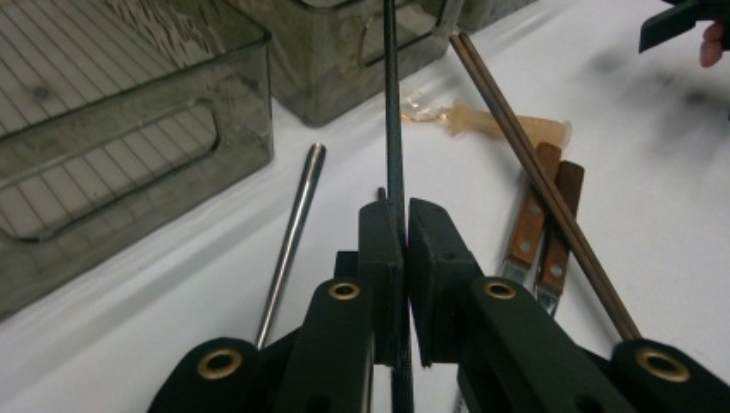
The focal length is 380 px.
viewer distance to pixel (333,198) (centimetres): 21.0
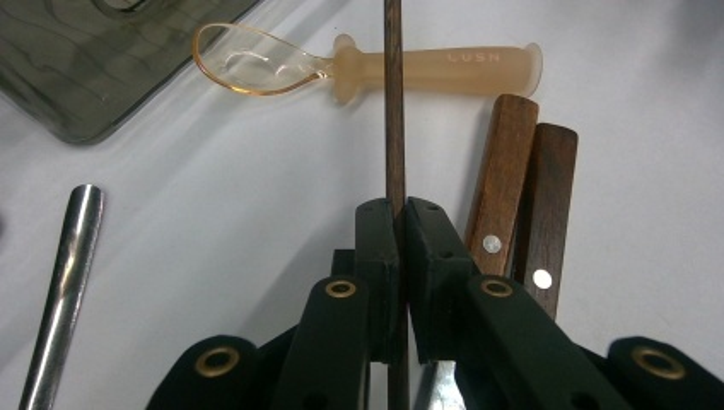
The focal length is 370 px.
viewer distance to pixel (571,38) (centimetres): 17.1
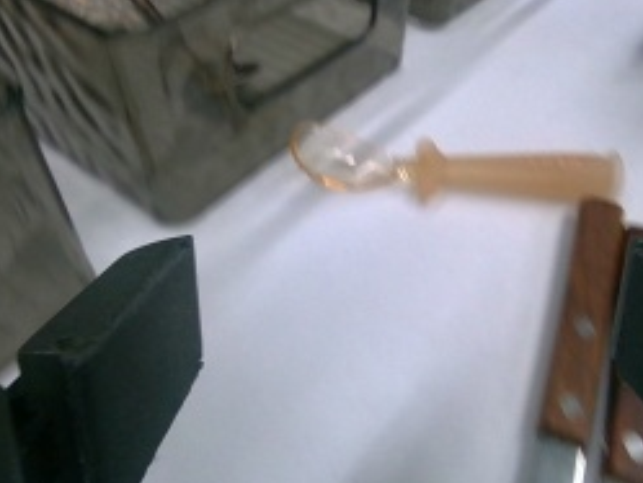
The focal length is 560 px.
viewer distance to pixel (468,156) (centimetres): 21.8
